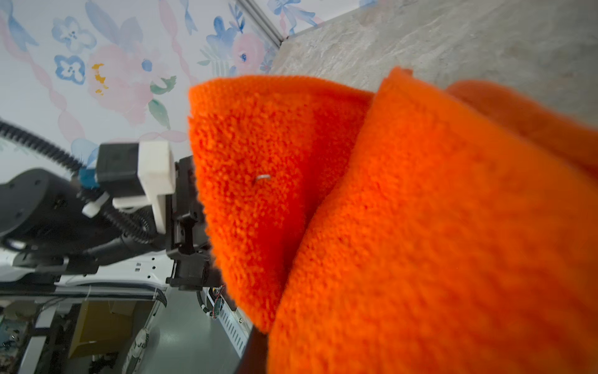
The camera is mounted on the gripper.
Would you say pixel (x=226, y=141) lies more than 8.5 cm from where the camera is?
A: No
B: Yes
A: No
What is the distance between the camera and pixel (x=296, y=298)?
A: 4.0 cm
B: 9.7 cm
C: 6.2 cm
C: 6.2 cm
How do pixel (x=141, y=270) and pixel (x=240, y=127) compare, which is closer to the camera?
A: pixel (x=141, y=270)
B: pixel (x=240, y=127)
B: pixel (x=240, y=127)
Given pixel (x=120, y=31) and pixel (x=175, y=79), return the one closer to the camera.
A: pixel (x=175, y=79)
B: pixel (x=120, y=31)
B: pixel (x=120, y=31)
Looking at this photo, what's the depth of pixel (x=270, y=216)?
A: 11.6 cm
B: 3.7 cm
C: 6.5 cm
C: 6.5 cm
Now find how far pixel (x=296, y=298) is from pixel (x=120, y=31).
A: 38.1 cm
B: 80.2 cm
B: 80.2 cm
